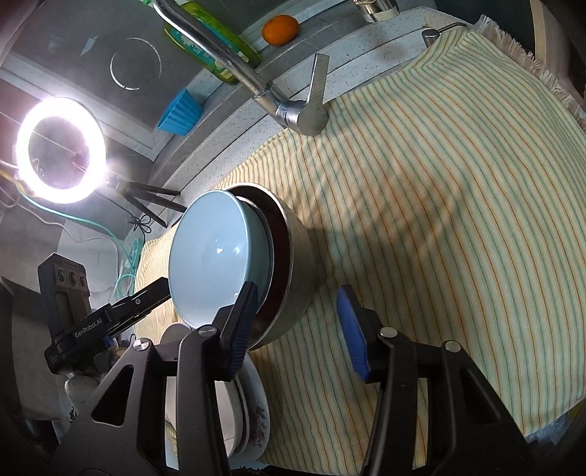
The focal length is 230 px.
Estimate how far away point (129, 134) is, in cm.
48.1
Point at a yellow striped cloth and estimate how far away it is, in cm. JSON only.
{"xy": [438, 194], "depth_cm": 15.6}
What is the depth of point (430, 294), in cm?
14.2
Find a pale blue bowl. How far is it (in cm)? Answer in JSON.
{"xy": [220, 248], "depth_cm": 18.3}
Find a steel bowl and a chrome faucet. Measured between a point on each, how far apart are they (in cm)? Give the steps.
Steel bowl: pixel (289, 291), depth ~ 13.6 cm
Chrome faucet: pixel (306, 118), depth ~ 23.6 cm
Gap in the image plane ~ 16.8 cm
Depth gap = 23.6 - 13.6 = 10.0 cm
Distance = sqrt(gap in the image plane**2 + depth gap**2) = sqrt(16.8**2 + 10.0**2) = 19.6 cm
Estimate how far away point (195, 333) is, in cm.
7.2
